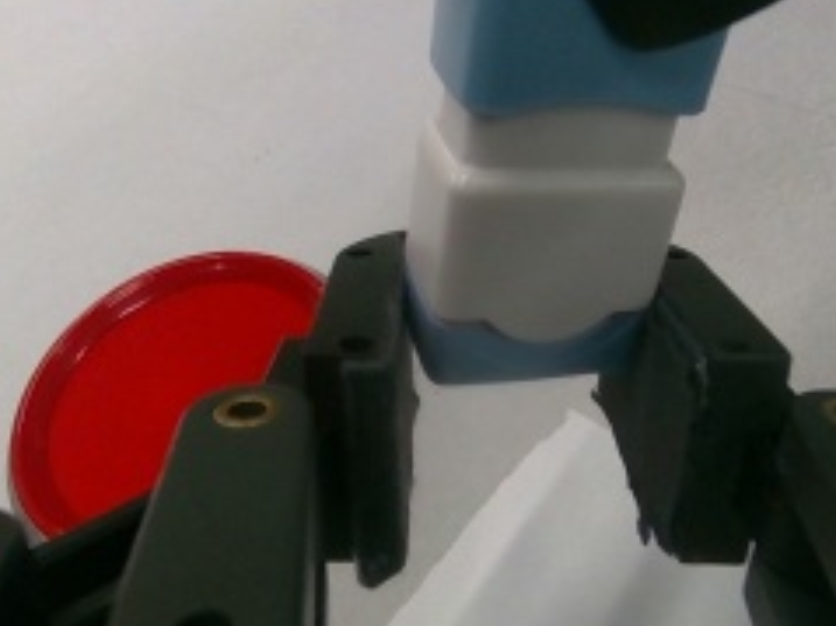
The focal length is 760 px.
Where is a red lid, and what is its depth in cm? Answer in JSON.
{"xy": [183, 333], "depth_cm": 16.8}
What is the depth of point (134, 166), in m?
0.226
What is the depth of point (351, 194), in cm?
20.3
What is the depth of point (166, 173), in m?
0.221
